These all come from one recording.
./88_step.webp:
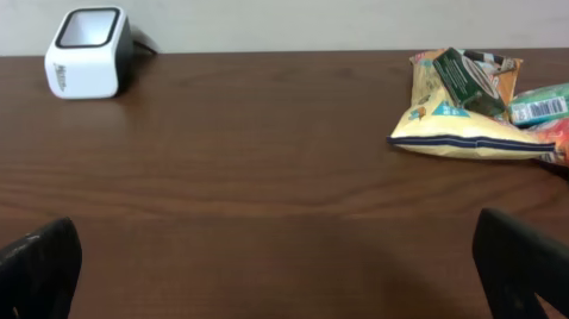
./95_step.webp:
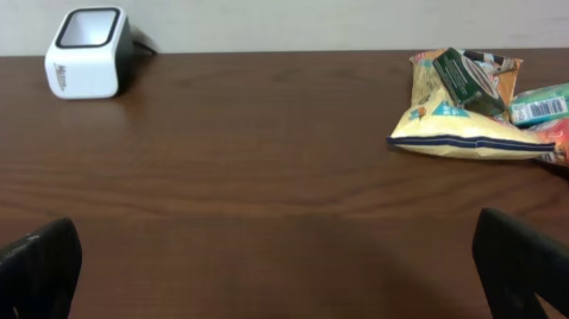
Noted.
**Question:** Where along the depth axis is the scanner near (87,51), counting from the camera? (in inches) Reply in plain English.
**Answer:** The z-distance from the camera to the scanner near (87,51) is 19 in.

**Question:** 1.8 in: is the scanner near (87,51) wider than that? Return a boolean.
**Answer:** true

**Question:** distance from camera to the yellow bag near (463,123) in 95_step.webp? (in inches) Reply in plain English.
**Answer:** The distance between the camera and the yellow bag near (463,123) in 95_step.webp comes out to 14 in.

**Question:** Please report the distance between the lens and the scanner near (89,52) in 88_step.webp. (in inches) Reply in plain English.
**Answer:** From where the picture was taken, the scanner near (89,52) in 88_step.webp is about 19 in away.

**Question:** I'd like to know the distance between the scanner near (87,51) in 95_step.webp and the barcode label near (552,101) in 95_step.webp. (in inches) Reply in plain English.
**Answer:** Between the scanner near (87,51) in 95_step.webp and the barcode label near (552,101) in 95_step.webp, the distance is 21 in.

